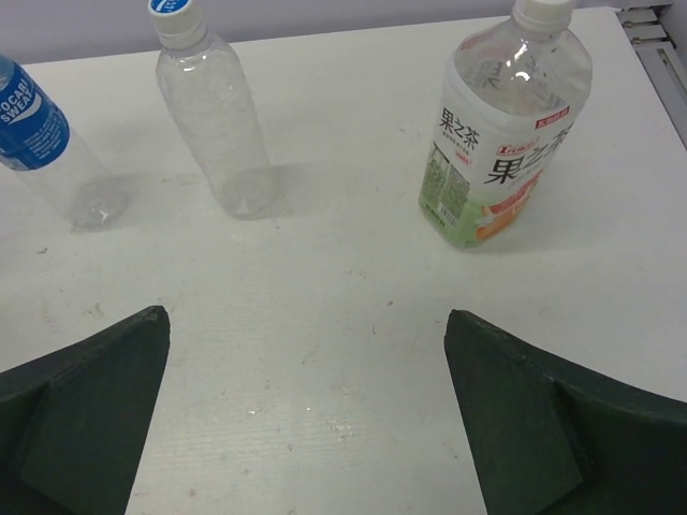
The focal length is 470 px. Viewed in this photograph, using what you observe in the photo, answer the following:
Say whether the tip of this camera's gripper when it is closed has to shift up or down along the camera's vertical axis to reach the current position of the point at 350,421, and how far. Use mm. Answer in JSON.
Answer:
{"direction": "down", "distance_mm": 112}

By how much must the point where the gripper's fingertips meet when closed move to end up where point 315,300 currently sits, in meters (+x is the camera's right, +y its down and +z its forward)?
(-0.014, 0.021, 0.270)

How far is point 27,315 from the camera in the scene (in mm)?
417

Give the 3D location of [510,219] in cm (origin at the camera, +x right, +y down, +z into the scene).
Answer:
(14.4, -3.3, 41.2)

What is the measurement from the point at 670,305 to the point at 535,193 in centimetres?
14.8

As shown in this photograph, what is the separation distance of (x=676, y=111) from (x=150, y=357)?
606 millimetres

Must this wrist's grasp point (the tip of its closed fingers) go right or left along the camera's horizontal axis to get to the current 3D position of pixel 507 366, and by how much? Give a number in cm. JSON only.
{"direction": "right", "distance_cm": 4.8}

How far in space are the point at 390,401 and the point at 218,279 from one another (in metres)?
0.19

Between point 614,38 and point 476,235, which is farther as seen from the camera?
point 614,38

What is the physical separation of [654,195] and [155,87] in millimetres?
548

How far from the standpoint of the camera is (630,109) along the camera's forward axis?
507 millimetres

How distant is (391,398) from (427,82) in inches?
13.93

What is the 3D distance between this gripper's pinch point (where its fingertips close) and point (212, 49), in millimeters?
241

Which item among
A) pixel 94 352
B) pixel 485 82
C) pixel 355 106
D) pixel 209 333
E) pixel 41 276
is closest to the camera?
pixel 94 352

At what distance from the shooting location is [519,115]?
0.29 meters

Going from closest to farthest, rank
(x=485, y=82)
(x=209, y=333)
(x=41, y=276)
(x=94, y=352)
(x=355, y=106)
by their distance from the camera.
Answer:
(x=94, y=352) → (x=485, y=82) → (x=209, y=333) → (x=41, y=276) → (x=355, y=106)

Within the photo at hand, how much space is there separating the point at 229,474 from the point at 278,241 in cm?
20.6

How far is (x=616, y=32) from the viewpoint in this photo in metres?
0.56

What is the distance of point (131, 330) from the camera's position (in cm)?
11.5

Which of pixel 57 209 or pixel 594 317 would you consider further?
pixel 57 209

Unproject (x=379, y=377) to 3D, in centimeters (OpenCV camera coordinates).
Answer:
(2.9, 9.9, 38.7)

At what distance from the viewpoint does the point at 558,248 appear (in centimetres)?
43.6

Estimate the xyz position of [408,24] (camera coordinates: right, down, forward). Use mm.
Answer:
(81, -293, 588)

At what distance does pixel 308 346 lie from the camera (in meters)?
0.40

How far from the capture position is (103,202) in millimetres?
448

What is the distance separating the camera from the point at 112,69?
0.56 meters
